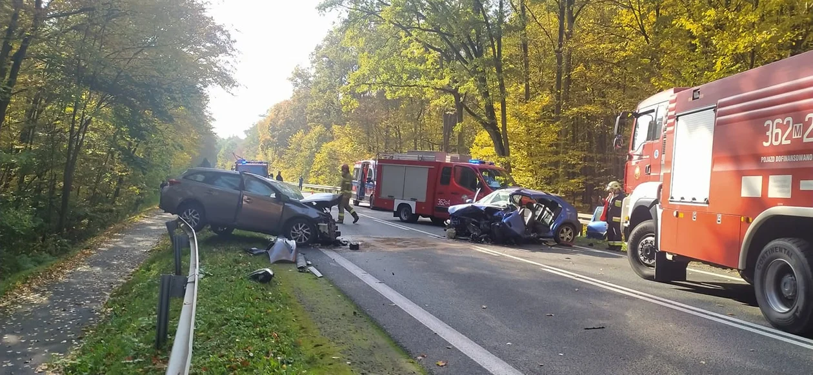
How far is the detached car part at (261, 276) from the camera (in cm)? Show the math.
Endpoints: (248, 275), (274, 275)
Actual size ≈ 36.7 cm
Size in the image = 274 - 248 = 26 px
Focal length ≈ 590 px
Distance from the camera = focal length * actual size / size in the image = 590 * 36.7 / 26 = 832.8 cm
